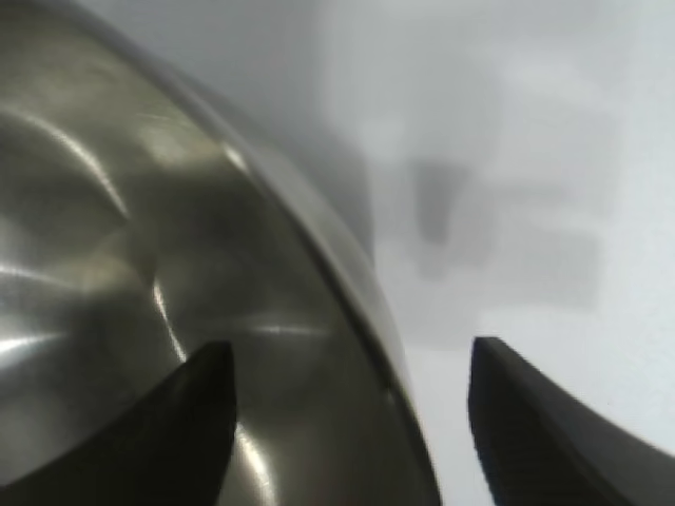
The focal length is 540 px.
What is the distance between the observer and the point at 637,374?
15.6 centimetres

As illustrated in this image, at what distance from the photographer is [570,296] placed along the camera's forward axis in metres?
0.15

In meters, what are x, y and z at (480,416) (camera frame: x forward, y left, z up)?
(0.113, -0.029, -0.037)

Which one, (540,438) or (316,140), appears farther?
(316,140)

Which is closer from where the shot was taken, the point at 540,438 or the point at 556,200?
the point at 540,438

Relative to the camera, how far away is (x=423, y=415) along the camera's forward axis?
6.78 inches

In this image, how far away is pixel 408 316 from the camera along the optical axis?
16.7cm

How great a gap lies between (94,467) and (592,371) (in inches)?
5.37

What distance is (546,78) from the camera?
0.476 ft

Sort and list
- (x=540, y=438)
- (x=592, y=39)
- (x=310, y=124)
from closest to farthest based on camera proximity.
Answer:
1. (x=540, y=438)
2. (x=592, y=39)
3. (x=310, y=124)

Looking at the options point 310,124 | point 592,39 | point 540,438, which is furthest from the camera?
point 310,124

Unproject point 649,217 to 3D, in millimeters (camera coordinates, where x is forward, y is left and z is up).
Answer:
(146, -83, 6)

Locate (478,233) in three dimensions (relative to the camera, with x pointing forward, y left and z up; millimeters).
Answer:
(157, -40, 2)

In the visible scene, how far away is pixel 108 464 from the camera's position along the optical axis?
0.07 meters

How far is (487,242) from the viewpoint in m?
0.16

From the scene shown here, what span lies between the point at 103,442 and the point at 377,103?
4.41 inches

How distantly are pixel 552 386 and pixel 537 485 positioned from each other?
17 mm

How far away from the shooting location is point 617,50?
140 mm

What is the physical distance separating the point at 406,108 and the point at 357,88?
1.5 centimetres

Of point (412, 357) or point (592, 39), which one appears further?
point (412, 357)

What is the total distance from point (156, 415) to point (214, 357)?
2.1 centimetres

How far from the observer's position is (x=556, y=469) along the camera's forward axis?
0.255 feet

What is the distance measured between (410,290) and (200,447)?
8.5cm
